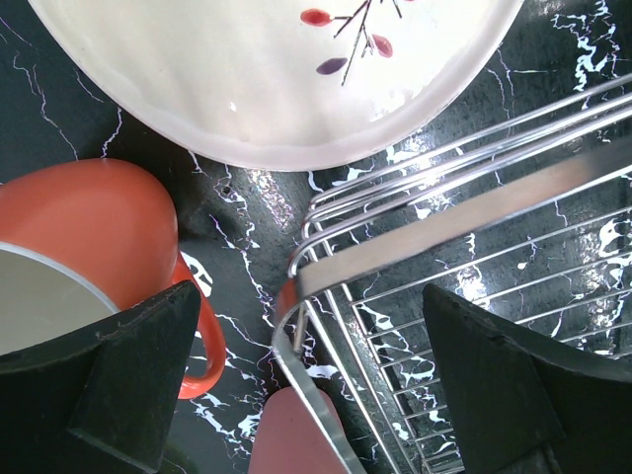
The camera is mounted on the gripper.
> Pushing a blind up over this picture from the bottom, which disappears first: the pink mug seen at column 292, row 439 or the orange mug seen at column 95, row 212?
The pink mug
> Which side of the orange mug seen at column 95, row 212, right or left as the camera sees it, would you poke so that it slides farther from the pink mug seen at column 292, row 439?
Right
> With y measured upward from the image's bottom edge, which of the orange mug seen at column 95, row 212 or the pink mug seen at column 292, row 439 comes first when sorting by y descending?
The orange mug
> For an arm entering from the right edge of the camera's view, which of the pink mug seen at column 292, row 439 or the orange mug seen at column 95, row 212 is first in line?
The pink mug
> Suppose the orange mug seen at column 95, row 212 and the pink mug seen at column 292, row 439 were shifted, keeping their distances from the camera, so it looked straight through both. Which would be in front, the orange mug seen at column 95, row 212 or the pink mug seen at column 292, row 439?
The orange mug
